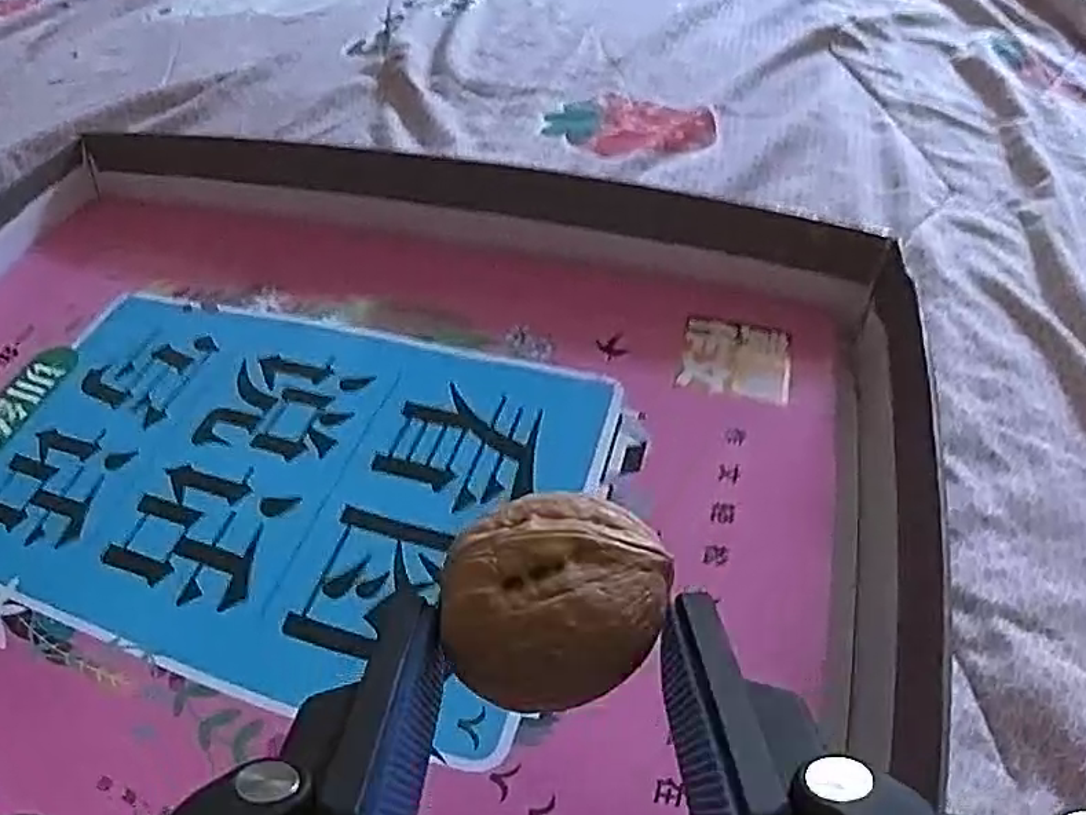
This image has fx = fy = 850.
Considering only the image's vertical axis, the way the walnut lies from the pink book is down.
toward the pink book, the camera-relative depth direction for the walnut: farther
